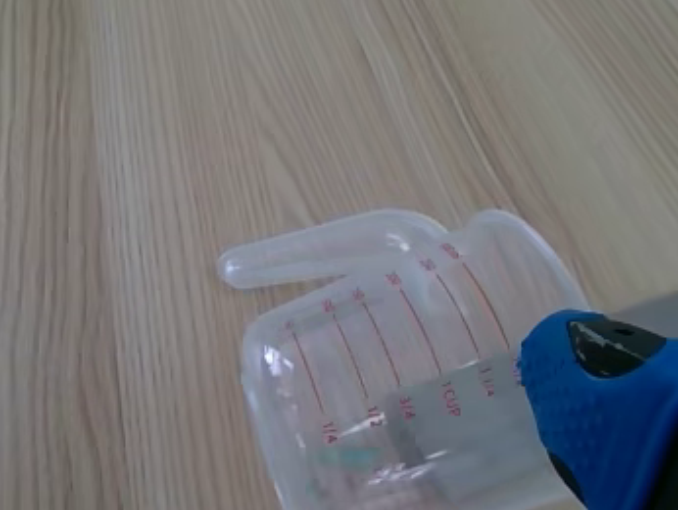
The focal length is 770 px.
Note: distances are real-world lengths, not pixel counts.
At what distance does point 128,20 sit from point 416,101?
160mm

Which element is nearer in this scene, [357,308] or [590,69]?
[357,308]

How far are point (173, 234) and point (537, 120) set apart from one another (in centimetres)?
18.8

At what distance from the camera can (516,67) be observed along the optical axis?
41.4cm

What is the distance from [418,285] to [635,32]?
293 millimetres

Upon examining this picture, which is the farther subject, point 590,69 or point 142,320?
point 590,69

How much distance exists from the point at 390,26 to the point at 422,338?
0.257 meters

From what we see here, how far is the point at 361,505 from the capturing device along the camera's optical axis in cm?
23.3

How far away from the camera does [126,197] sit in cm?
33.5

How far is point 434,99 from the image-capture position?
1.288 ft

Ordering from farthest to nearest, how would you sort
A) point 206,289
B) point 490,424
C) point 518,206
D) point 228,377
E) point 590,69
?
point 590,69
point 518,206
point 206,289
point 228,377
point 490,424

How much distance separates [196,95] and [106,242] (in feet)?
0.327

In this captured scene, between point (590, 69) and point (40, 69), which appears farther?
point (590, 69)

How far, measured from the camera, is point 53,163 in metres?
0.344

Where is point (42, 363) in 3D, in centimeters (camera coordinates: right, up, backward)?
(-11.2, -4.1, -28.0)

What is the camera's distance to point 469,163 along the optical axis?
366 mm

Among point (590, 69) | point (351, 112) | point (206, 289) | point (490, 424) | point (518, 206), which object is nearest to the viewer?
point (490, 424)

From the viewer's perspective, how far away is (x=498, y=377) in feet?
0.710

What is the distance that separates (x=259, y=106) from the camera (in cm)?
37.8

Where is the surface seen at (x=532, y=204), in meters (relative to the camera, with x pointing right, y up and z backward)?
(0.086, 0.022, -0.352)

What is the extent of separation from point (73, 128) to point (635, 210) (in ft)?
0.856

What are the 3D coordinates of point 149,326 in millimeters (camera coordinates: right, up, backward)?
(-74, -28, -295)

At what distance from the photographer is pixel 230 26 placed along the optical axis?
1.370 ft
